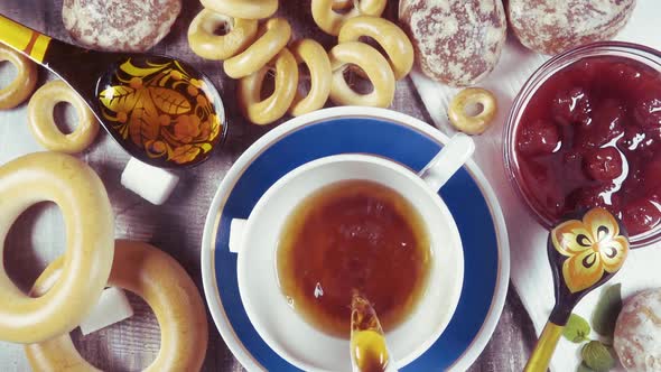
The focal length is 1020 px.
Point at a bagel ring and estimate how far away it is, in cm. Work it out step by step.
Pixel: (279, 92)
Opposite edges: (248, 119), (294, 58)
Size in pixels = sqrt((294 - 248)^2 + (119 - 58)^2) = 76 px
Physical size ≈ 3.6 cm
Depth = focal length * physical size / size in pixels = 1020 * 3.6 / 76 = 48.3 cm
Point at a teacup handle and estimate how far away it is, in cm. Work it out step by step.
Pixel: (447, 160)
Opposite edges: (427, 184), (469, 137)
Size in pixels = sqrt((469 - 427)^2 + (184 - 137)^2) = 63 px
Physical size ≈ 2.7 cm
Depth = focal length * physical size / size in pixels = 1020 * 2.7 / 63 = 43.7 cm
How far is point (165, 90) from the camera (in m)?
0.498
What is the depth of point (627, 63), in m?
0.478
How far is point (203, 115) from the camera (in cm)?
49.4
